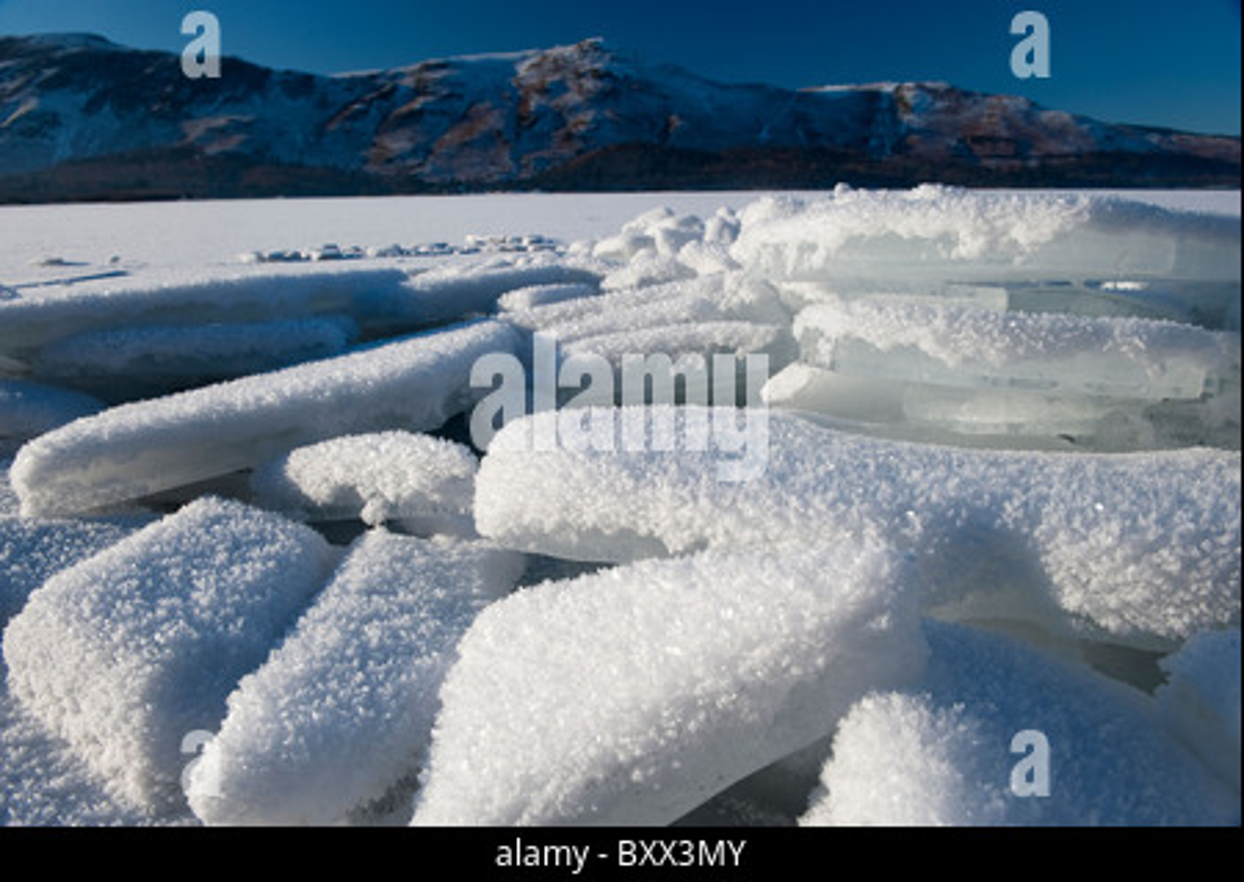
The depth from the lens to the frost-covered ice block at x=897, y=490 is 91 cm.
